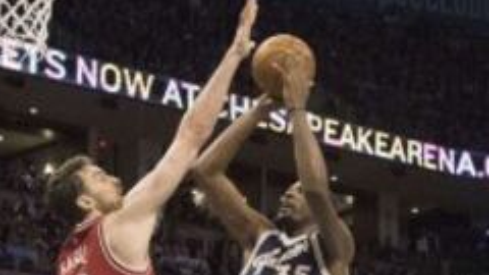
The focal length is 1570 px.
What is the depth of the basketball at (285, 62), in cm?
593.0
